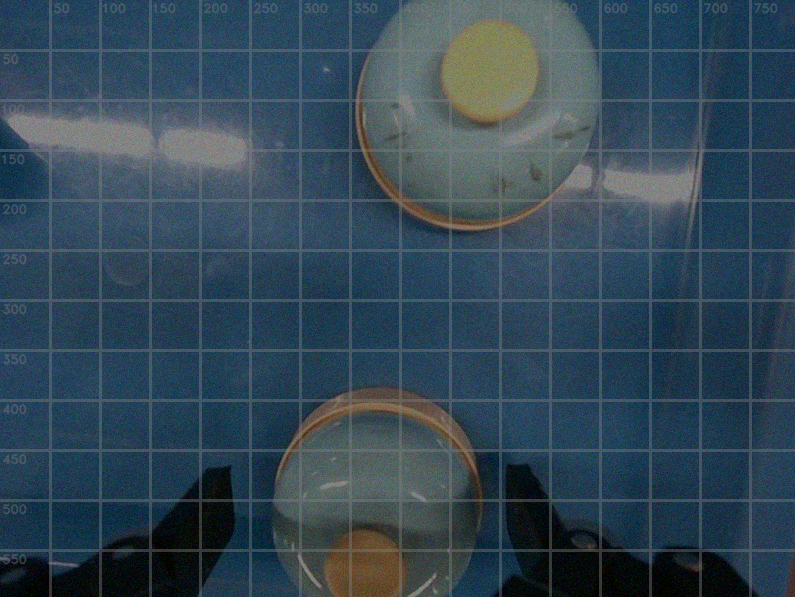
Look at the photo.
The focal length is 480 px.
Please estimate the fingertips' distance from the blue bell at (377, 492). 46 mm away.
